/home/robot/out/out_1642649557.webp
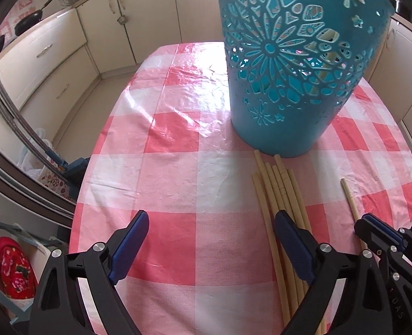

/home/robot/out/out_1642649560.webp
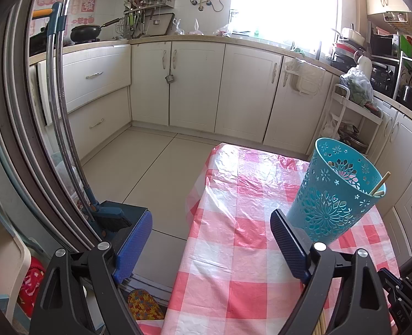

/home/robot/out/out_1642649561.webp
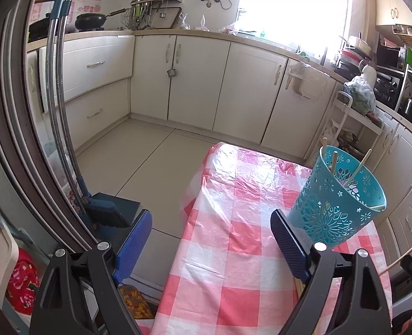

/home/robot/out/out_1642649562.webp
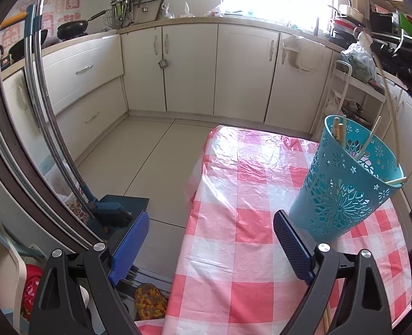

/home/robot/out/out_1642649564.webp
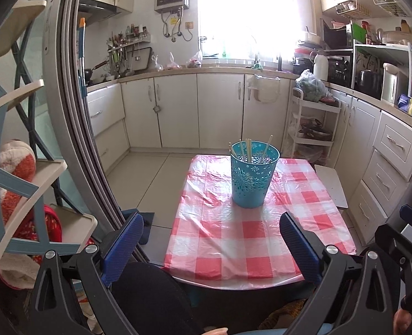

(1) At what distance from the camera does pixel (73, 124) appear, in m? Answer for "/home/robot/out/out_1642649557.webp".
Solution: 0.878
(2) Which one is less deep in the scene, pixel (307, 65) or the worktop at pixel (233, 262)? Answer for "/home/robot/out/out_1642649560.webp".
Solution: worktop at pixel (233, 262)
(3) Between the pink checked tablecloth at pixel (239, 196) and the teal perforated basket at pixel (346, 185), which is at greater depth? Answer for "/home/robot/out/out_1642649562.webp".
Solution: pink checked tablecloth
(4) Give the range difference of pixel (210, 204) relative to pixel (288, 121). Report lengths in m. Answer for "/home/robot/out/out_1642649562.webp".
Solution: -0.826
